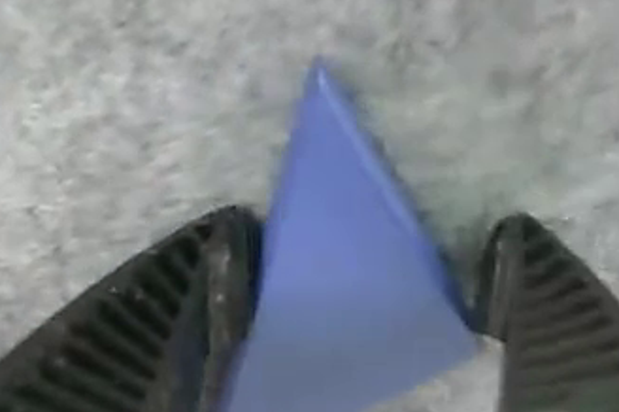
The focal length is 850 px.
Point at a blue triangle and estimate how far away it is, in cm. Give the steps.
Pixel: (344, 288)
Edges: (260, 276), (474, 337)
Size in the image = sqrt((474 - 260)^2 + (337 - 276)^2) = 223 px
Actual size ≈ 3.0 cm
Depth = focal length * actual size / size in the image = 850 * 3.0 / 223 = 11.4 cm
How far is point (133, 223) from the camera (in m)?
0.116
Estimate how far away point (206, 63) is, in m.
0.108
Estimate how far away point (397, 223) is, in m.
0.109
